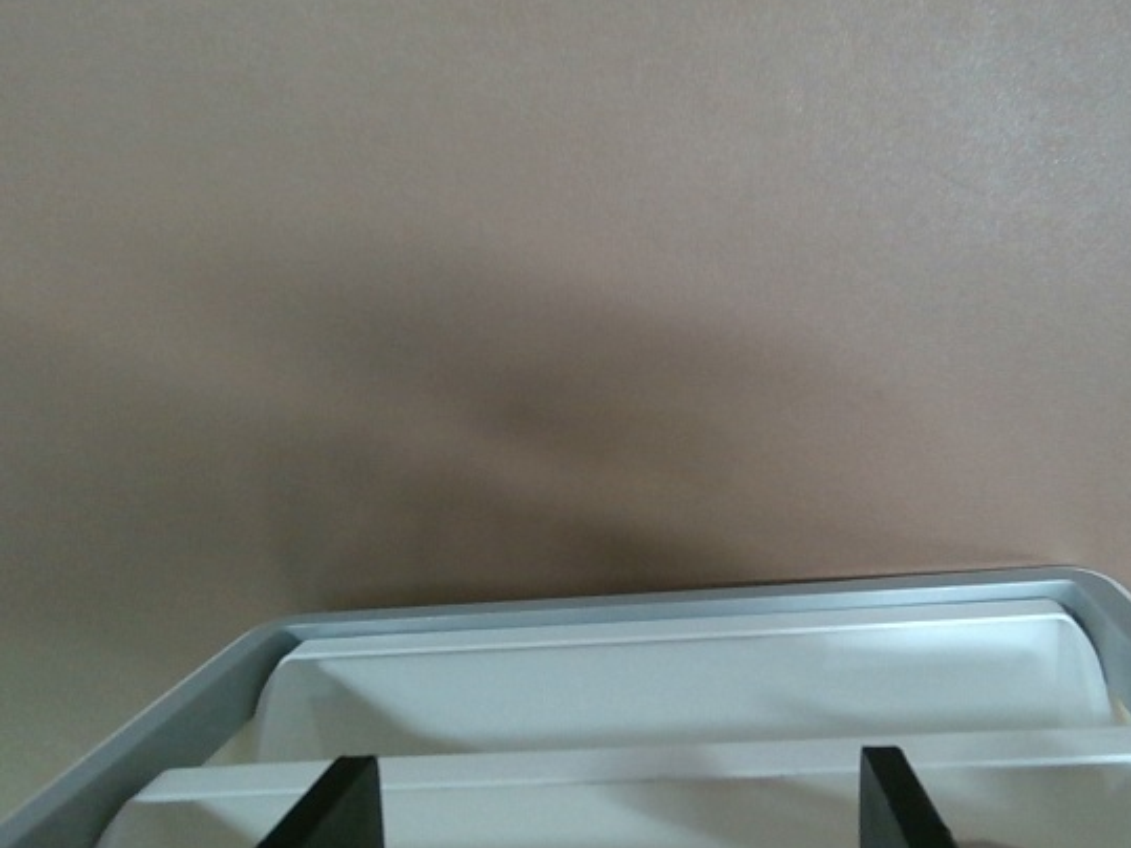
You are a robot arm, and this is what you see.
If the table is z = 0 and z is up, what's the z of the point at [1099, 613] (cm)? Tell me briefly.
It's 2.7cm up.
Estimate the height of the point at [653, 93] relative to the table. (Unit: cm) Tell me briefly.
It's 0.0cm up.
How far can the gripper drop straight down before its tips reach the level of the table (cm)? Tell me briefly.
The tips are 11.2cm up.
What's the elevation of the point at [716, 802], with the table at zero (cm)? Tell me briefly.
It's 9.6cm up.
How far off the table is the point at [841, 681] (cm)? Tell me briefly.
It's 2.7cm up.
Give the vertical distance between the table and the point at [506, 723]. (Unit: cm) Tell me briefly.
Its height is 3.1cm.
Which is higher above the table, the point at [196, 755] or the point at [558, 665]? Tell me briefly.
The point at [196, 755] is higher.
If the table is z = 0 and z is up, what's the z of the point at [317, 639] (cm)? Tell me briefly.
It's 1.7cm up.
